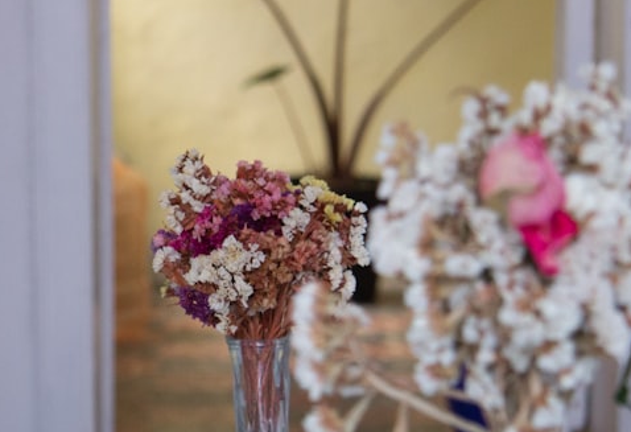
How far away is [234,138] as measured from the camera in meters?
7.11

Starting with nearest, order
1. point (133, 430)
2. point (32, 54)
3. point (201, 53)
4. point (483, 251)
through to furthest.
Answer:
point (483, 251) < point (32, 54) < point (133, 430) < point (201, 53)

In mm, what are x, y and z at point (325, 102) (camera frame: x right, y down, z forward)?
(44, -505, 6830)

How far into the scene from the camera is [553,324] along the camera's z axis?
756mm

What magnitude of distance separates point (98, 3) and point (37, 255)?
0.55 m

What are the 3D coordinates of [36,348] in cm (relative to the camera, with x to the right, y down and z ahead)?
(-57, 27, 310)

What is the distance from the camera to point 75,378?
122 inches

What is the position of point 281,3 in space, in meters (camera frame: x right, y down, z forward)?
(-0.15, -0.98, 7.07)

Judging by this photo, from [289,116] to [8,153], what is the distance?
13.3 feet

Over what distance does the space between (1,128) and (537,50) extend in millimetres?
4297

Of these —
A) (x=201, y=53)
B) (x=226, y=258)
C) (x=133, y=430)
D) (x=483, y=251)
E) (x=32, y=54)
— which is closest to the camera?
(x=483, y=251)

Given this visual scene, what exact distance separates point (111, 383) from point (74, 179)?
474mm

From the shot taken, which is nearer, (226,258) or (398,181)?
(398,181)

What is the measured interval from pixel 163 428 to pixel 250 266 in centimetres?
392

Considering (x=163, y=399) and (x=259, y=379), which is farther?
(x=163, y=399)

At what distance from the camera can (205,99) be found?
7.11m

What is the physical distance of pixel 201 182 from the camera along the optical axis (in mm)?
1178

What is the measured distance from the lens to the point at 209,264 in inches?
44.5

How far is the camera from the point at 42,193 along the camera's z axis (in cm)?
307

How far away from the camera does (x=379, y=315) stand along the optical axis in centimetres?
657

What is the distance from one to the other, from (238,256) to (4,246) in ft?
6.72

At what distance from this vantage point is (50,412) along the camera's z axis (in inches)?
122

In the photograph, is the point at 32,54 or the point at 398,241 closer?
the point at 398,241
